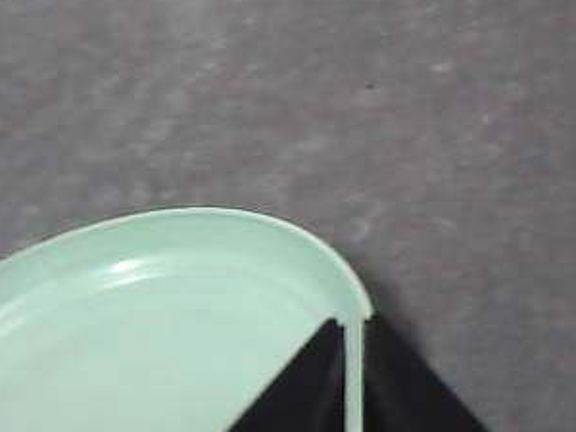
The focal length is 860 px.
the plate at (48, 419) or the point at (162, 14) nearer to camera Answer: The plate at (48, 419)
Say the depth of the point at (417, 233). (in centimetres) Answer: 35.1 centimetres
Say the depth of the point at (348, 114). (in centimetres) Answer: 44.6 centimetres
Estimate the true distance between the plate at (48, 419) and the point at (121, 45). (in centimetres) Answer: 35.0 centimetres
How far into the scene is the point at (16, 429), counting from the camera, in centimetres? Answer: 32.1 centimetres
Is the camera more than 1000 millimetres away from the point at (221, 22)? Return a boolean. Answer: False
